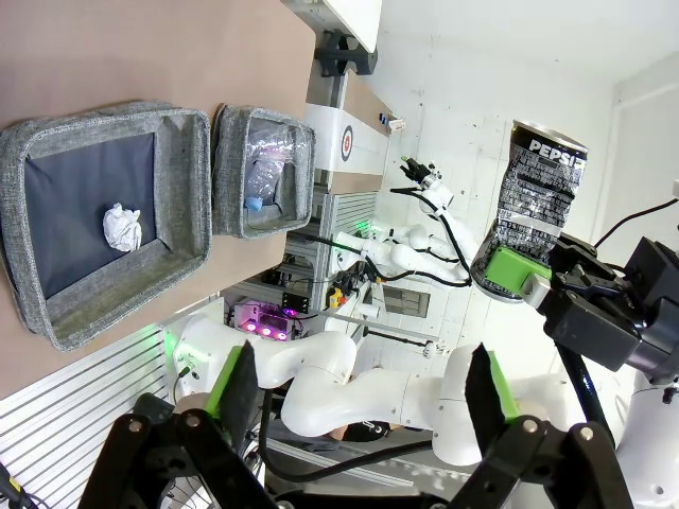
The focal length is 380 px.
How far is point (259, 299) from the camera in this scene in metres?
2.117

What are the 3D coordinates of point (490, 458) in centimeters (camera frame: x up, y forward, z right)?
(-4.8, 8.0, 3.8)

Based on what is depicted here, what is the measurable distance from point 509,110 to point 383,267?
98.37 inches

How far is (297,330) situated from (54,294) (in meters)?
1.799

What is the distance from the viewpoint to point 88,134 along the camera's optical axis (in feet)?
1.086

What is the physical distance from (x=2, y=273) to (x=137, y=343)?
459 mm

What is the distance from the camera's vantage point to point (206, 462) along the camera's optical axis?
0.082 m

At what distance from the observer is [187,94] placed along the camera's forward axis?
0.466m

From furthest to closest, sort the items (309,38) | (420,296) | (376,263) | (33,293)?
(420,296)
(376,263)
(309,38)
(33,293)

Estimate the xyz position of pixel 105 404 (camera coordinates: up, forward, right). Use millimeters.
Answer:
(-280, 631, -455)

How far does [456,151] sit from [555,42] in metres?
1.473

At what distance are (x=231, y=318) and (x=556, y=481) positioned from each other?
6.837ft

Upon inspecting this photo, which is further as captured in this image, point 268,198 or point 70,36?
point 268,198

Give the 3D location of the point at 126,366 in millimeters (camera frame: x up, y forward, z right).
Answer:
(-212, 688, -427)

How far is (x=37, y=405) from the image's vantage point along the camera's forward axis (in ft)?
1.510

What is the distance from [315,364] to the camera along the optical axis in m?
0.768

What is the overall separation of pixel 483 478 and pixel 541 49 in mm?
3841

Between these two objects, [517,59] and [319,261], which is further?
[517,59]

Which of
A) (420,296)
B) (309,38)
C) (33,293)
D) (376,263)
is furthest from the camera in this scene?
(420,296)

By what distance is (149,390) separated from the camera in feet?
2.514

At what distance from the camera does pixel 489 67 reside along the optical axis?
127.23 inches

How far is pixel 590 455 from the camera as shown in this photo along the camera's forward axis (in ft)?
0.249

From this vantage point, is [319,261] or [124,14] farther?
[319,261]
